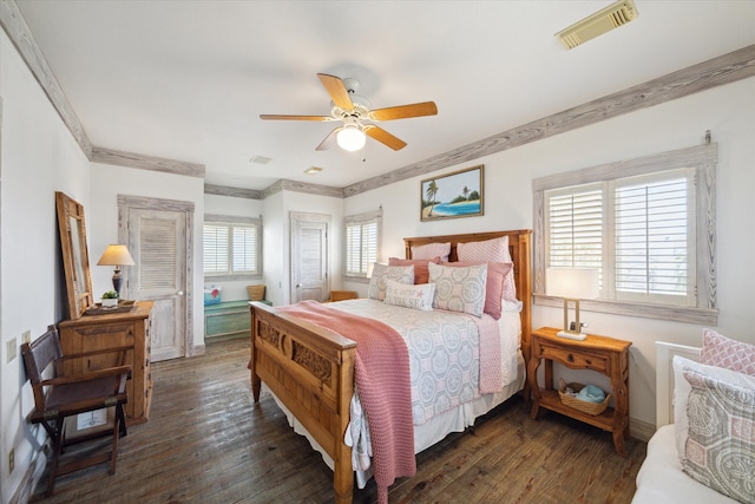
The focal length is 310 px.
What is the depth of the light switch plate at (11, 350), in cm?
169.8
